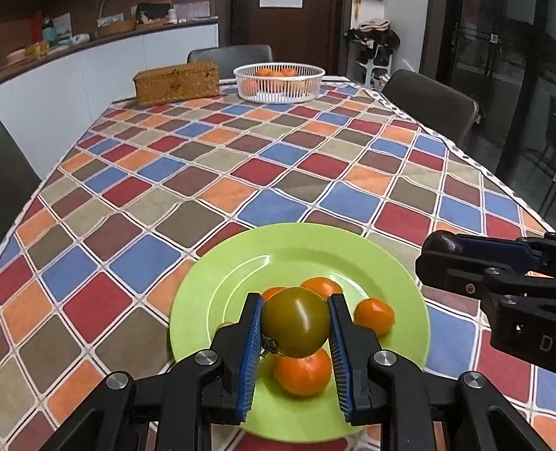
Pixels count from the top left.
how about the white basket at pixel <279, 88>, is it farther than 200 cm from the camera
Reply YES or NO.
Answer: NO
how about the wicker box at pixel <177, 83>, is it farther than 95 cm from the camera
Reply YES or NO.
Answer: NO
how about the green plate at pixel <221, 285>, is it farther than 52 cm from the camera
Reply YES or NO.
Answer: NO
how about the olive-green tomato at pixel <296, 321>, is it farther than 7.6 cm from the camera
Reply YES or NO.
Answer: YES
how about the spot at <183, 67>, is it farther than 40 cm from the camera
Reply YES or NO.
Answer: YES
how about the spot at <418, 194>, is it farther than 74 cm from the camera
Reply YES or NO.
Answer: NO
